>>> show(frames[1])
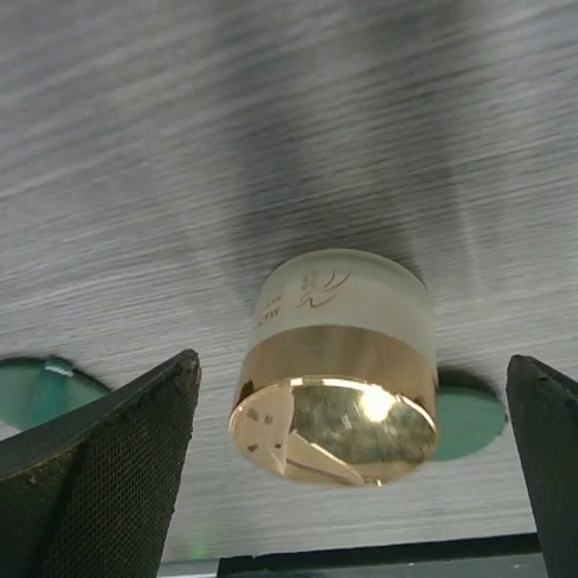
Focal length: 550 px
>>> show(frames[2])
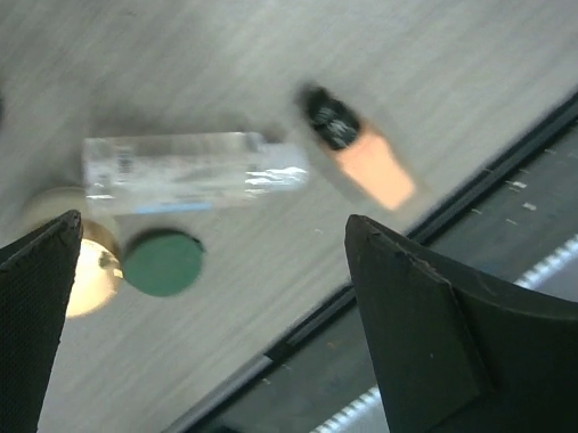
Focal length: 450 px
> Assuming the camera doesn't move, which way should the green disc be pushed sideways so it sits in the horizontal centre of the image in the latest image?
right
